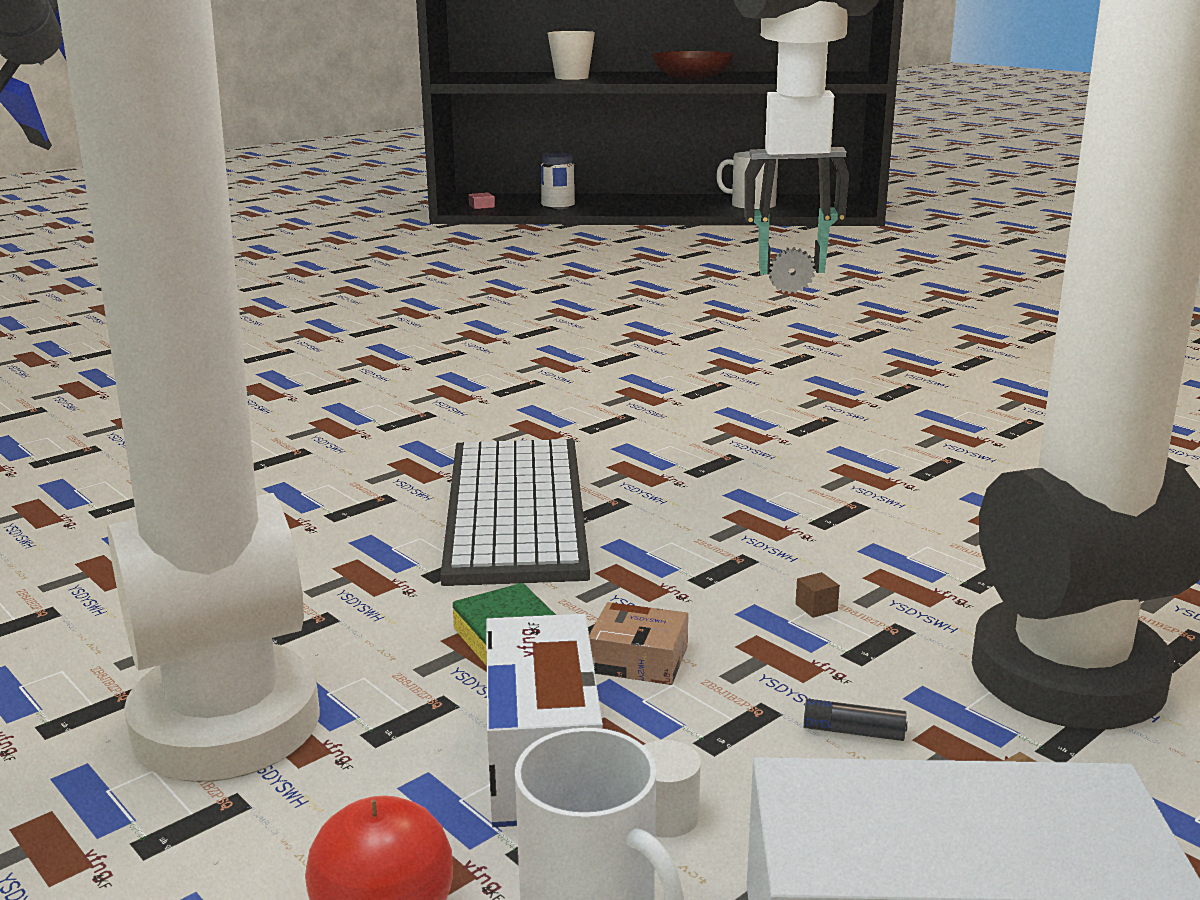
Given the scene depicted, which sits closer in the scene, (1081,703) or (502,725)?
(502,725)

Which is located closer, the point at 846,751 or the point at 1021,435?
the point at 846,751

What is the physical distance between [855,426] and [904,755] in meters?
0.62

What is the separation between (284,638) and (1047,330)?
3.993ft

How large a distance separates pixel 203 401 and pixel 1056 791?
0.53 m

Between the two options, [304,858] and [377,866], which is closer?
[377,866]

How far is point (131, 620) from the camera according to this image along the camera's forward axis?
0.77 meters

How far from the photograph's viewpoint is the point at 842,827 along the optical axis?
2.098 feet

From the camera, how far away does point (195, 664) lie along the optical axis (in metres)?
0.81

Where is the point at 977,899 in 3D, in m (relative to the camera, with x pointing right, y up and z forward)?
(0.182, -0.217, 0.591)

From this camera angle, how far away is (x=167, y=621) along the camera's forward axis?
30.63 inches

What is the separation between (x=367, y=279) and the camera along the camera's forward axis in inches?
80.13

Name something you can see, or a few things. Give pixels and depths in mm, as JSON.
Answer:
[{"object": "keyboard", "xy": [515, 515], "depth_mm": 1168}, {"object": "cylinder", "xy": [675, 787], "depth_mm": 755}]

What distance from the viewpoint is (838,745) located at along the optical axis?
856 millimetres

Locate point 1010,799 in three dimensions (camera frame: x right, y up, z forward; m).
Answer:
(0.221, -0.188, 0.659)

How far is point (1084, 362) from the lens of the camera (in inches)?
31.93

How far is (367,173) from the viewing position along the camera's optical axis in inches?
116.34

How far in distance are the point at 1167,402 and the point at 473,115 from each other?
1984 mm
